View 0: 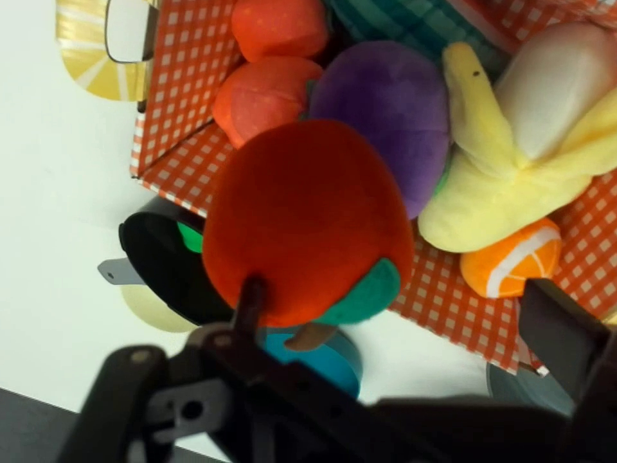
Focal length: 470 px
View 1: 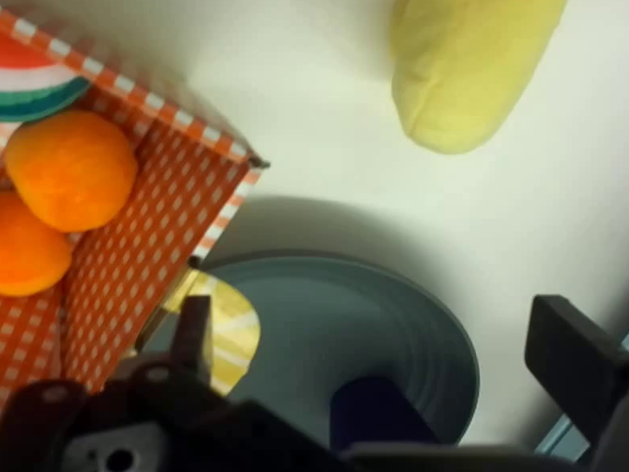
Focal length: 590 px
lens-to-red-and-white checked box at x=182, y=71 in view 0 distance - 25.6 centimeters.
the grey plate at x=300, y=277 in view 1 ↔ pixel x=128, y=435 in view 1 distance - 23.0 centimeters.
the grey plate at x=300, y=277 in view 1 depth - 33.7 centimeters.
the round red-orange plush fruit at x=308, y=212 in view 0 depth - 15.2 centimeters.
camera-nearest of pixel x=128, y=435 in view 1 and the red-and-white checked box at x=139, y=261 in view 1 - Pixel x=128, y=435 in view 1.
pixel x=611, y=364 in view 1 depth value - 13.2 centimeters.
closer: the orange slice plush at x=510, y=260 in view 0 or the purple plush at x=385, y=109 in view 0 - The purple plush.
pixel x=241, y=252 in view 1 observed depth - 33.6 centimeters.
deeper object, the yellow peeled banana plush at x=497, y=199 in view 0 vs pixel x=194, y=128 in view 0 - Pixel x=194, y=128 in view 0.
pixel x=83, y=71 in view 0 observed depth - 23.1 centimeters.
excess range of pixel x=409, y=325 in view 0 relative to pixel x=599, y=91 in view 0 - 22.7 centimeters.
